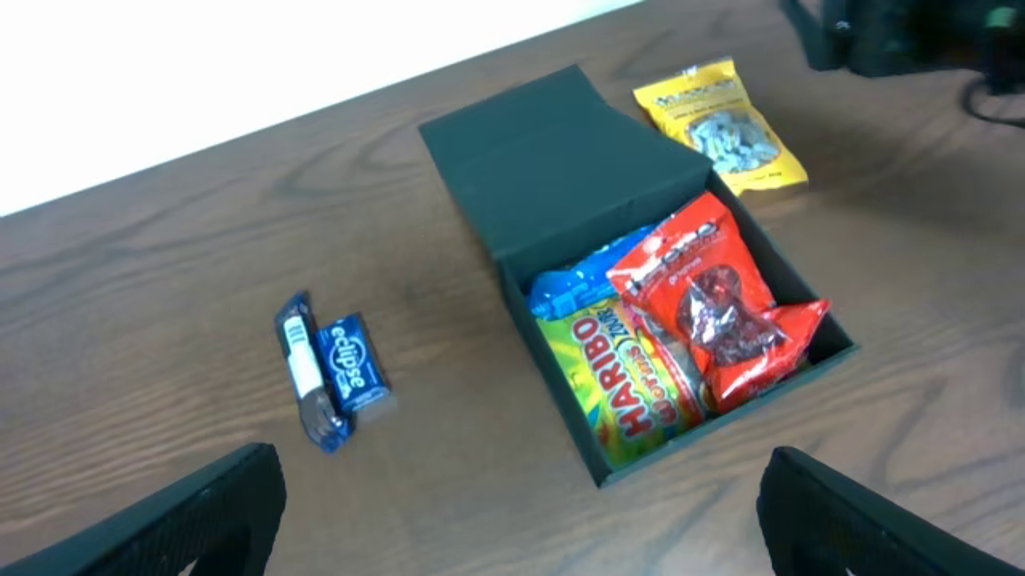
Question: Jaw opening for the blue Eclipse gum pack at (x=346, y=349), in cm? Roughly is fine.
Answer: Something like 4 centimetres.

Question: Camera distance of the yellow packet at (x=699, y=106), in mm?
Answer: The yellow packet at (x=699, y=106) sits about 532 millimetres away.

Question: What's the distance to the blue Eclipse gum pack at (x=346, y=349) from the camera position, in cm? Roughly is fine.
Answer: I'd say 44 centimetres.

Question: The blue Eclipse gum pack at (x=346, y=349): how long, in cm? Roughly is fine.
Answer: About 8 centimetres, I think.

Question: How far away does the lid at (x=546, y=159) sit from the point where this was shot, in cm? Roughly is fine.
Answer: It's roughly 51 centimetres from the lens.

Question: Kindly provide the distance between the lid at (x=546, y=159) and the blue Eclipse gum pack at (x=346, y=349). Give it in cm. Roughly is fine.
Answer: It comes to 26 centimetres.

